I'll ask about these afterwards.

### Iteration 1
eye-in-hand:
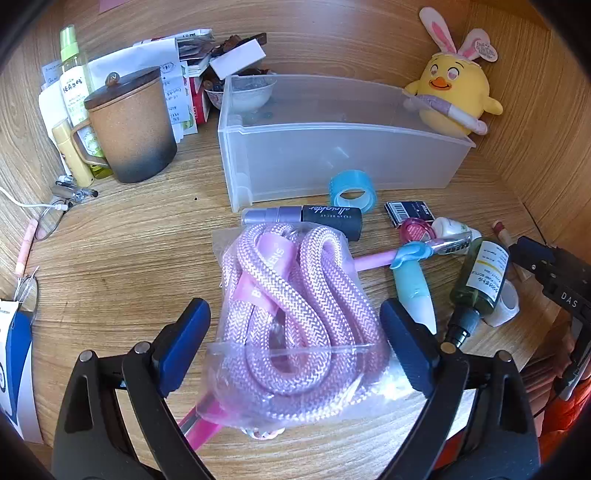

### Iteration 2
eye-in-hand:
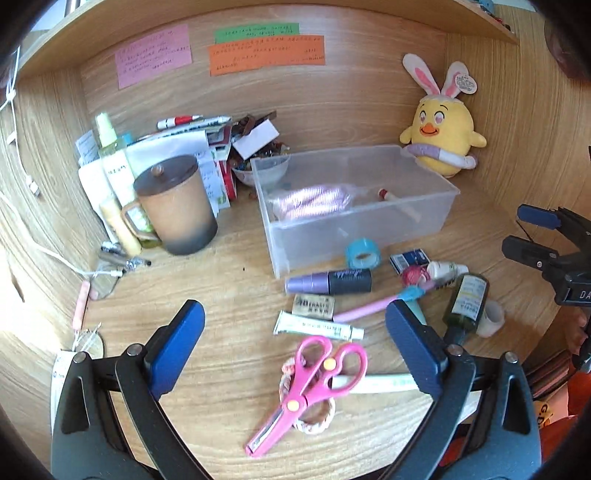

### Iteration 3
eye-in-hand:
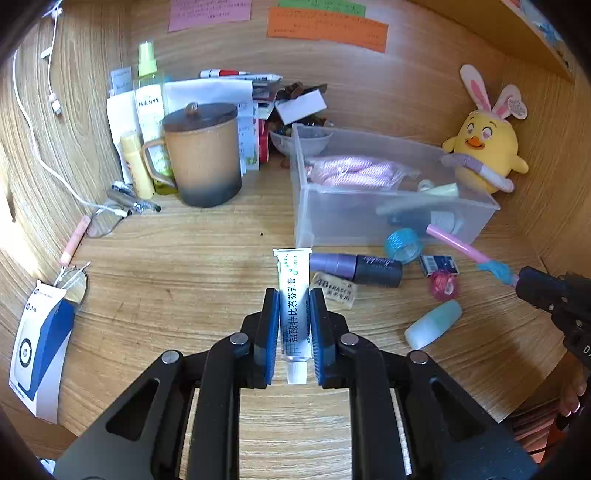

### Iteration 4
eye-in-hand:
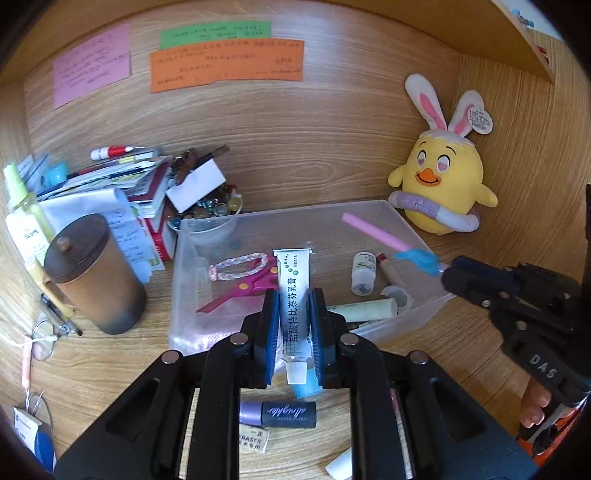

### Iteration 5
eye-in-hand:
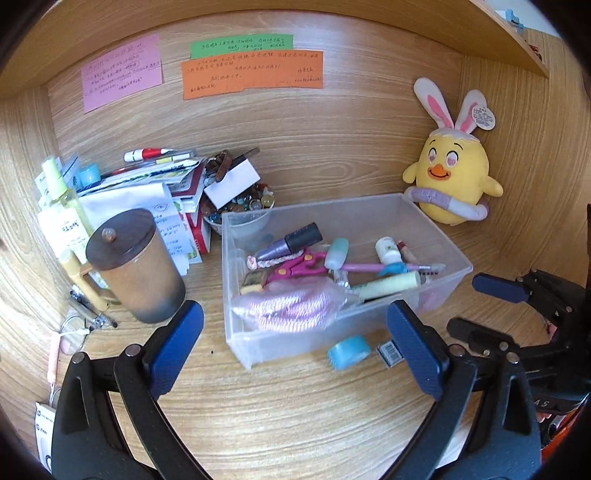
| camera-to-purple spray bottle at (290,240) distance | 28.1 cm |
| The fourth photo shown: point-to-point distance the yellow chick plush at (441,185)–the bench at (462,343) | 22.7 cm |
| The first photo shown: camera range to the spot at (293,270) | 11.9 cm |
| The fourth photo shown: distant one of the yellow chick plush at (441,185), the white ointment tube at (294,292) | the yellow chick plush |
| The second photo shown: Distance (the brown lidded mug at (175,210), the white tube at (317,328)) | 20.0 cm |
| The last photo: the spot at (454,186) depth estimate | 29.9 cm |
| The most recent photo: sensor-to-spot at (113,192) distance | 17.7 cm |
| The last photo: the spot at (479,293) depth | 24.8 cm |
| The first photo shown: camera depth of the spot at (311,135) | 14.3 cm |
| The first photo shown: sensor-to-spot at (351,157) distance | 17.0 cm |
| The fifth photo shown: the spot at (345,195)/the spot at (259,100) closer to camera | the spot at (259,100) |
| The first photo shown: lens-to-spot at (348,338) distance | 9.2 cm |
